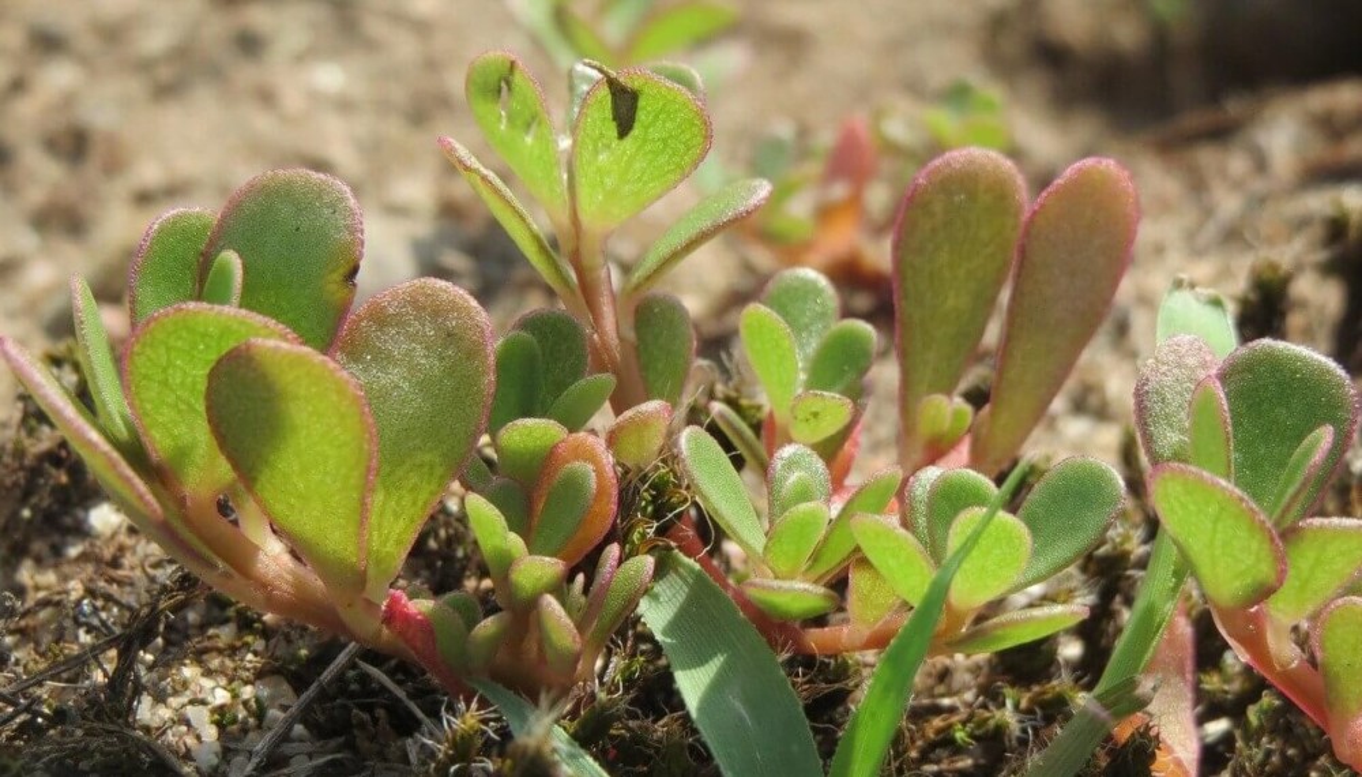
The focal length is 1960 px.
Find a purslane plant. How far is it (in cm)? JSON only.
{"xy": [604, 196], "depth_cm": 14.6}
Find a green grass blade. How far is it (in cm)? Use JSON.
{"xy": [905, 661], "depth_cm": 12.8}
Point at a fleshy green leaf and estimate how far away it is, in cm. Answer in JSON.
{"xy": [948, 271], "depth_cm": 15.8}
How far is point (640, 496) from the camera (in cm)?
14.8
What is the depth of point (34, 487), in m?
0.167
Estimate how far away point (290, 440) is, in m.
0.124
